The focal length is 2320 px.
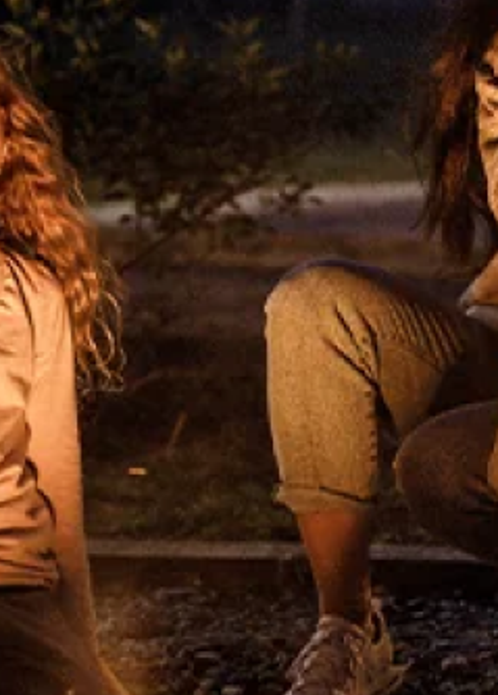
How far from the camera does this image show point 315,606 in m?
5.24

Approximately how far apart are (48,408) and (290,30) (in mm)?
22180

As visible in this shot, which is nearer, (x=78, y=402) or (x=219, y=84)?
(x=78, y=402)

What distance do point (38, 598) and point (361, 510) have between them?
694mm

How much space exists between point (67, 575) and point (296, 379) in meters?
0.60

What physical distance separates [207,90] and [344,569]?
11.1 feet

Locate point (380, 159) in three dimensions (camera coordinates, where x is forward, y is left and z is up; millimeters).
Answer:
(17522, -989, 1420)

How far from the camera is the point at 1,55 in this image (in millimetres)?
4130

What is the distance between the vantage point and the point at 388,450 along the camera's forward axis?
6805 millimetres

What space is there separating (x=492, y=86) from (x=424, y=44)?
0.54m

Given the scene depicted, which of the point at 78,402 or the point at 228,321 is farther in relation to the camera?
the point at 228,321

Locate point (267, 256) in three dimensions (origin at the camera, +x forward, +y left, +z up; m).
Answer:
(11.69, -0.09, 0.46)

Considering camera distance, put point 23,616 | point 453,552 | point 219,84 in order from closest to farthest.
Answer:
1. point 23,616
2. point 453,552
3. point 219,84

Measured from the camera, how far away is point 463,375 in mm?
4450

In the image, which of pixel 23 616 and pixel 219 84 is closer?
pixel 23 616

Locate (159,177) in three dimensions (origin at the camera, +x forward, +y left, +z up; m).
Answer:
(7.52, 0.29, 0.55)

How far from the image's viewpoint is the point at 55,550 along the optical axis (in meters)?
4.05

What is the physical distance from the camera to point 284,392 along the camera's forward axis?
4.36 metres

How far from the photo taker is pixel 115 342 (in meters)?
4.59

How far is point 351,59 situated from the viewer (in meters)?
7.93

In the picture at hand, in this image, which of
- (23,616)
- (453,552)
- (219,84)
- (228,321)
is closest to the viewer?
(23,616)

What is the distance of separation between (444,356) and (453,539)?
357 mm

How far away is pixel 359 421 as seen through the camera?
14.2 feet
